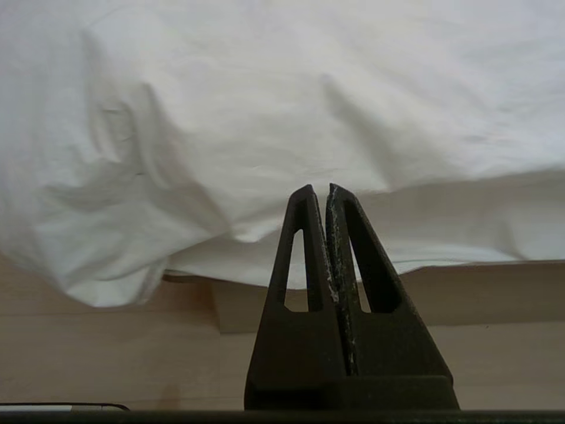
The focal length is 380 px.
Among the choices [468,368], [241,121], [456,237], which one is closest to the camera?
[241,121]

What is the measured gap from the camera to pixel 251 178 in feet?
1.17

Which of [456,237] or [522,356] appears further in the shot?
[522,356]

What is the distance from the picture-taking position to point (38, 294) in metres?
0.90

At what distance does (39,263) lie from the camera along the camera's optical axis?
0.44 m

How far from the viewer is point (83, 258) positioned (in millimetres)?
447

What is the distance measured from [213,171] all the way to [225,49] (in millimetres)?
117

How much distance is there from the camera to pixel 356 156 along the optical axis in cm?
36.3

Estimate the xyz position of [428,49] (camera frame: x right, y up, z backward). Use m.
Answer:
(0.143, 0.159, -0.366)

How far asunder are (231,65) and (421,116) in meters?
0.18

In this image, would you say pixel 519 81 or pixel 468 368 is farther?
pixel 468 368

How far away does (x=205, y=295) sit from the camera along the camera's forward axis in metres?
0.88

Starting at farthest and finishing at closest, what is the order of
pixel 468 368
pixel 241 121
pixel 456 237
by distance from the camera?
pixel 468 368, pixel 456 237, pixel 241 121

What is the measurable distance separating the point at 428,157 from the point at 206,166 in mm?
206

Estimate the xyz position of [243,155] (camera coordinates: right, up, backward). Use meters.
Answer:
(-0.035, 0.052, -0.351)

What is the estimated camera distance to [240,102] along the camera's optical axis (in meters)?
0.35

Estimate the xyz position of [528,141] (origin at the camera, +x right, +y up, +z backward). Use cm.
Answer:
(23.6, 6.8, -35.4)

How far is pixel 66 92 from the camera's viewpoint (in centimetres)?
38.6

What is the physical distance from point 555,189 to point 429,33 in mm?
257

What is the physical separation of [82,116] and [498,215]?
501mm

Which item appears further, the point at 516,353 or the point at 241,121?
the point at 516,353

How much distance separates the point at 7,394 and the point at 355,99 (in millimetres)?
828

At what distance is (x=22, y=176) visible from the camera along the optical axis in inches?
15.99
